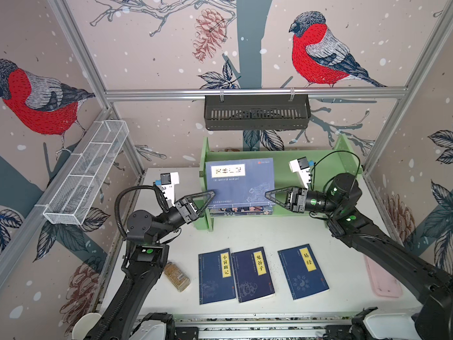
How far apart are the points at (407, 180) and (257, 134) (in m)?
0.651
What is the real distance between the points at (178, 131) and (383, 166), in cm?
100.8
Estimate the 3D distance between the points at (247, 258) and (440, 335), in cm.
59.3
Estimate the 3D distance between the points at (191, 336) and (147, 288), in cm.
33.0
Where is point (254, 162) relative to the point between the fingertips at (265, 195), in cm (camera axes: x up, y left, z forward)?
8.8, 3.0, -0.6
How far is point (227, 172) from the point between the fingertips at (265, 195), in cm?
12.2
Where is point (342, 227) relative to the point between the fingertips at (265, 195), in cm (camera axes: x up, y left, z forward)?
-7.6, -18.2, -6.8
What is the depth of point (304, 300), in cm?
81.8
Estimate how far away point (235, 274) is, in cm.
87.4
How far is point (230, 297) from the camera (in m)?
0.811
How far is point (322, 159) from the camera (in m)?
0.624
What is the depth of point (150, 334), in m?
0.575
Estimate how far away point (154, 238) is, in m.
0.570
